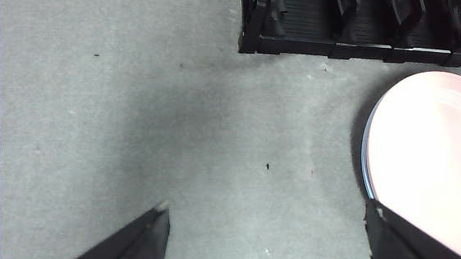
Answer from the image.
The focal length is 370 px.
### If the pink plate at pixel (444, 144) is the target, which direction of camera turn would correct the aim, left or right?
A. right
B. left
A. right

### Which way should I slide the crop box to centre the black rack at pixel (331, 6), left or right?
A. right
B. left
A. right

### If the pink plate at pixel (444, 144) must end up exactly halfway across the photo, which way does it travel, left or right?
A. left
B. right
A. left

